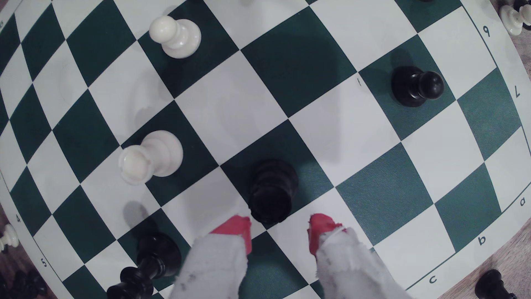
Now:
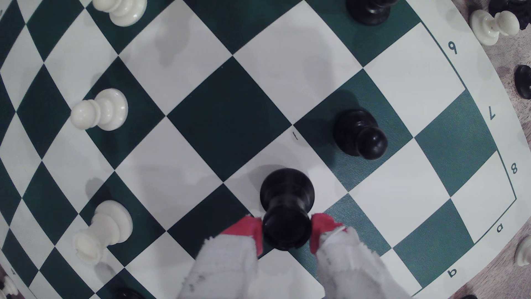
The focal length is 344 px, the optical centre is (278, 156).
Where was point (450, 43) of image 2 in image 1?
[485, 27]
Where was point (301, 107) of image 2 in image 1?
[367, 57]
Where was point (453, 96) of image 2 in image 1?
[487, 71]
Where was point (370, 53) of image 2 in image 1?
[423, 22]
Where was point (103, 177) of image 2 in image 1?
[159, 106]
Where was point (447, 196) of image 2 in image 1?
[482, 159]
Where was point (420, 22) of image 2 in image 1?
[461, 5]
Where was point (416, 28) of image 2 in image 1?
[458, 10]
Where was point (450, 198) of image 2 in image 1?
[484, 162]
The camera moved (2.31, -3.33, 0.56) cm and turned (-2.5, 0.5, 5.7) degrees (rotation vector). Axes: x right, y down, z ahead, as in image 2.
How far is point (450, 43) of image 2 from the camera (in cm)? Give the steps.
Same point in image 1: (485, 27)
Lens distortion: too large to triangulate
Depth ≈ 12.5 cm
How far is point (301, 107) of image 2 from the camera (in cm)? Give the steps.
Same point in image 1: (367, 57)
Lens distortion: too large to triangulate
Depth ≈ 13.2 cm
